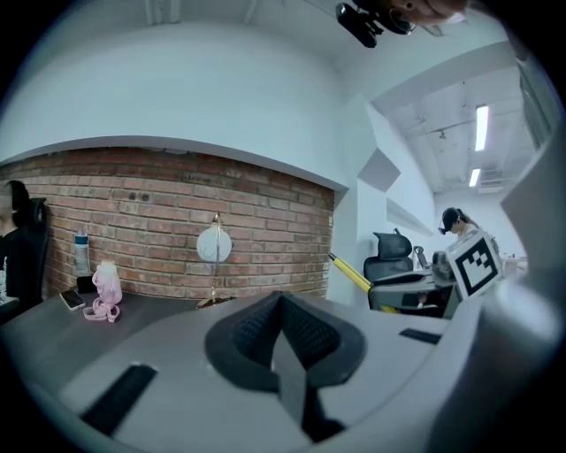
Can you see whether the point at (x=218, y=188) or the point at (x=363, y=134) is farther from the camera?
Probably the point at (x=363, y=134).
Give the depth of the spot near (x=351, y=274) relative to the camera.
The spot near (x=351, y=274) sits about 21.0 centimeters away.
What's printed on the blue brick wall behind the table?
The brick wall is reddish-brown, not blue, and no print is visible on it.
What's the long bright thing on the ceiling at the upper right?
A ceiling light
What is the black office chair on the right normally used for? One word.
Sitting
